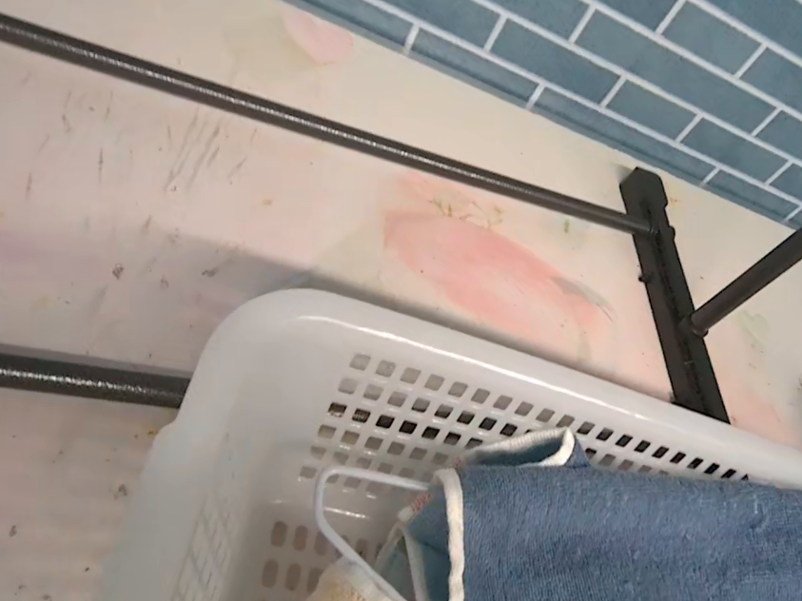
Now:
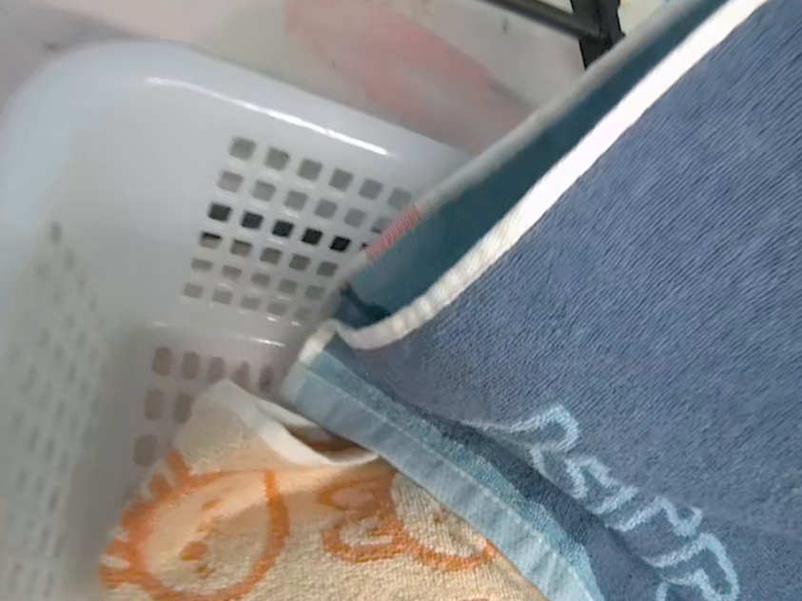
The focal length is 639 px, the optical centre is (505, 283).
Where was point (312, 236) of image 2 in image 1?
[408, 427]
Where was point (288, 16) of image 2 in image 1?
[387, 235]
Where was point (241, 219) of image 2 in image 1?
[353, 414]
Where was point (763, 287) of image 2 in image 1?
moved
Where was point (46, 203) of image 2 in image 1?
[226, 416]
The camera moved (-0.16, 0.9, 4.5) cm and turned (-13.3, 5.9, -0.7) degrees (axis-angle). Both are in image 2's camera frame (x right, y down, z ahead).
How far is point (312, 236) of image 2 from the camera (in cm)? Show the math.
Match in image 1: (408, 427)
Lens distortion: small, but non-square pixels can throw off triangulation
Depth by eye ~ 22.9 cm
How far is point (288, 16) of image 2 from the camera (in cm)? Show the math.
Match in image 1: (387, 235)
Lens distortion: small, but non-square pixels can throw off triangulation
Depth by eye ~ 33.0 cm
